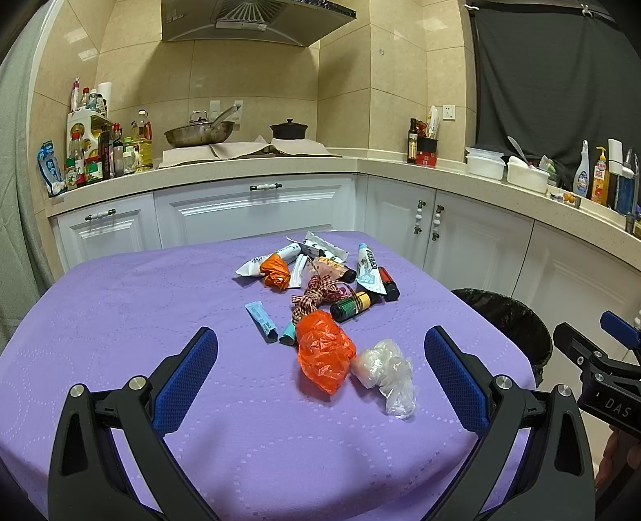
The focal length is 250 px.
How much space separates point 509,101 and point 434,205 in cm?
86.4

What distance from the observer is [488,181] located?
0.549 m

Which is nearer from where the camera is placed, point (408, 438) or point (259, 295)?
point (408, 438)

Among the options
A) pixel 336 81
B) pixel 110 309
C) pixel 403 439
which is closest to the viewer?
pixel 403 439

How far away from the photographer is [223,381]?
0.702 ft

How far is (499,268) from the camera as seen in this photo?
0.598m

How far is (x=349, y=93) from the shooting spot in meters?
1.122

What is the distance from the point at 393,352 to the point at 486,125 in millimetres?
1383

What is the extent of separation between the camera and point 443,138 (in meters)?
1.177

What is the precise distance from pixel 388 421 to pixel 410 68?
1.556 meters

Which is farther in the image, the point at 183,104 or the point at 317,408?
the point at 183,104

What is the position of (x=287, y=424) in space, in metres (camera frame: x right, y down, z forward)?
(-0.028, 0.138, 0.178)

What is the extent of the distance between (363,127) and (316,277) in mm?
1042

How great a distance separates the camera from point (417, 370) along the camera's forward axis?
0.767 feet

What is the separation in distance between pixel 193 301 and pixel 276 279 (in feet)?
0.427

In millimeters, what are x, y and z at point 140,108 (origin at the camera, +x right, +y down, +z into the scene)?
(-955, -801, 896)

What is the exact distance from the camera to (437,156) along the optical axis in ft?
4.089

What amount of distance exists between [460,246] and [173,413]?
0.817 metres

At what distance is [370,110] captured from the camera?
1036mm

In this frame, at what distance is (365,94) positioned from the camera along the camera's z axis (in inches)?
40.60

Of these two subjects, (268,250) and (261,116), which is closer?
(268,250)

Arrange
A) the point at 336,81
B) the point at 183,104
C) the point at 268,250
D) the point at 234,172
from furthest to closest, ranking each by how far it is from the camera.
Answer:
the point at 336,81, the point at 183,104, the point at 234,172, the point at 268,250

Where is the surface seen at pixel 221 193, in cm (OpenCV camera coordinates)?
(-33.9, -22.8, 79.4)
